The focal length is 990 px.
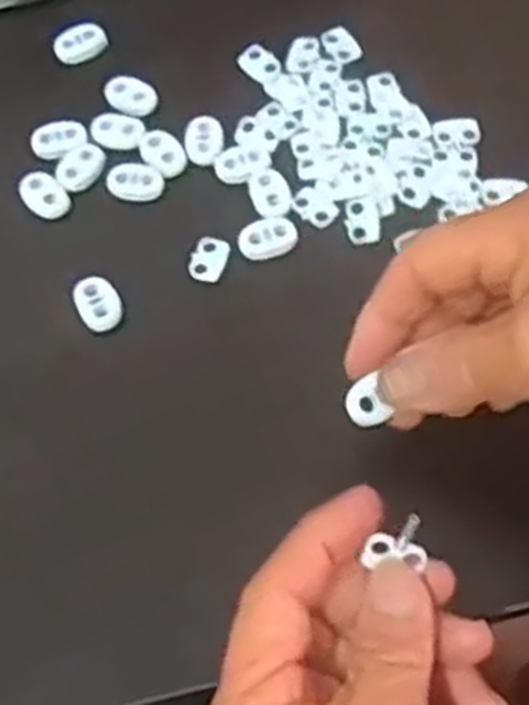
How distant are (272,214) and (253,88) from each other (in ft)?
0.22

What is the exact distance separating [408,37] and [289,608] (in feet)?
0.97

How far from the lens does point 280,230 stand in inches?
15.26

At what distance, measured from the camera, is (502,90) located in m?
0.47

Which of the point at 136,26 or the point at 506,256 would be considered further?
the point at 136,26

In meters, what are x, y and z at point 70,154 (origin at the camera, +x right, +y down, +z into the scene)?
(-0.079, -0.081, 0.413)

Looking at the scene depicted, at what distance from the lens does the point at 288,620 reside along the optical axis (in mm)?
267

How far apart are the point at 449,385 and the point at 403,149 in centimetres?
14.1

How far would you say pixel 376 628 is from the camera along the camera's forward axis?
0.28 m

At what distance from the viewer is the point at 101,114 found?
42.0 centimetres

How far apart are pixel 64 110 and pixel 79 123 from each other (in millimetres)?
12

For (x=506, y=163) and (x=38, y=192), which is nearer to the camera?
(x=38, y=192)

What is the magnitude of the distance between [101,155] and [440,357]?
0.19m

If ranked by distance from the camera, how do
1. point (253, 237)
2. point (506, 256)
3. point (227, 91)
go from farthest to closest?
point (227, 91)
point (253, 237)
point (506, 256)

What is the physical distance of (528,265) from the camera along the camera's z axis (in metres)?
0.27

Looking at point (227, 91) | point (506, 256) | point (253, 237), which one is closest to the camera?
point (506, 256)

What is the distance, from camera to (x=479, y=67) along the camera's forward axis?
1.529ft

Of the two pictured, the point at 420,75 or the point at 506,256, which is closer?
the point at 506,256

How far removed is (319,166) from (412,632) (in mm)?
201

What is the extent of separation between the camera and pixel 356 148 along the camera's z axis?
40.5 cm

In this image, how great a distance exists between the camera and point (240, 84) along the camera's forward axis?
0.43 meters

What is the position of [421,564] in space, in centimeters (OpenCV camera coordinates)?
(4.6, 6.2, 28.7)

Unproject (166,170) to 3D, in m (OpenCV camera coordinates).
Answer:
(-0.039, -0.073, 0.406)
